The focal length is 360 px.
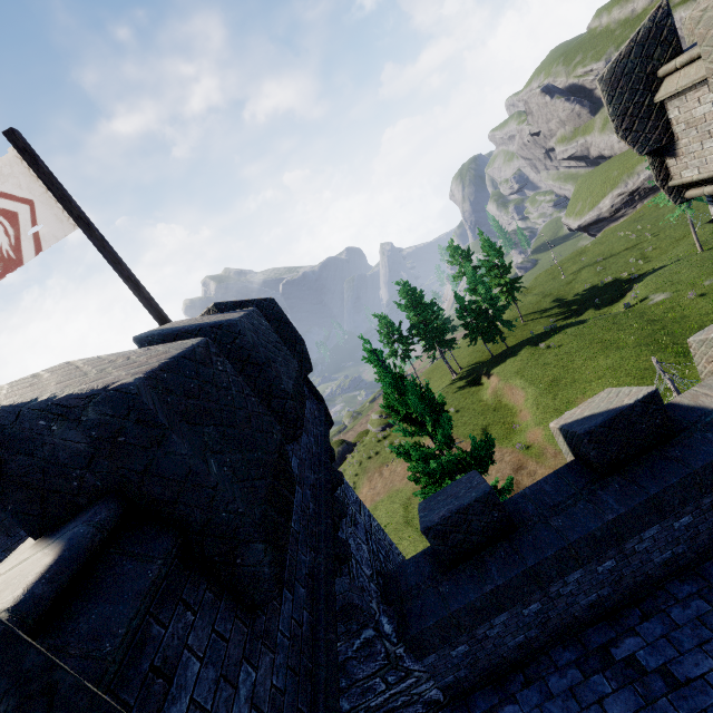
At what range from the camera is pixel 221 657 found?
7.02ft

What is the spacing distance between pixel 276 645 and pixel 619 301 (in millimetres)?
45892

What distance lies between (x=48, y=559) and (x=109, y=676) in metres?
0.61

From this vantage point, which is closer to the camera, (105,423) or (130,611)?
(130,611)

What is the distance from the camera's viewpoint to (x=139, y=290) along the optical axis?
629cm

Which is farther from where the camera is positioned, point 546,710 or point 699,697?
point 546,710

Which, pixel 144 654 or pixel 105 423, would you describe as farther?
pixel 105 423

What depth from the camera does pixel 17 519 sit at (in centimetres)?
221

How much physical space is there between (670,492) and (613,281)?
46.6 metres

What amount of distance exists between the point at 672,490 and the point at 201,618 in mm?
6400

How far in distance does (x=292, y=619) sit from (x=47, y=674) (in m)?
2.33

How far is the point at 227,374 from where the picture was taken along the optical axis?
3246 millimetres

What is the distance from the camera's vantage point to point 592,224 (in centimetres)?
6544

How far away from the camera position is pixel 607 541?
17.7 ft

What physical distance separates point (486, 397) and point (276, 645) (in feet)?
116

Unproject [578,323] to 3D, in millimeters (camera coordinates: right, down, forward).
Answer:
(21197, -3134, 34000)

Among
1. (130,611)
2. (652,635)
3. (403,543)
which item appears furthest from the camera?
(403,543)

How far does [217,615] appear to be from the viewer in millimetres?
2293

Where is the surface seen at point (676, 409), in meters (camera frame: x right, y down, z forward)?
(5.55, 0.92, 6.18)

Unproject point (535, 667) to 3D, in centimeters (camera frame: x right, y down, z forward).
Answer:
(287, 499, 572)

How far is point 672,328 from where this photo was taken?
87.2 feet

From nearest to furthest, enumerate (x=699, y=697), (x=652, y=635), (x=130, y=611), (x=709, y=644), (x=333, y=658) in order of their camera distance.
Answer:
(x=130, y=611), (x=333, y=658), (x=699, y=697), (x=709, y=644), (x=652, y=635)

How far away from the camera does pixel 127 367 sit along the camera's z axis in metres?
2.50
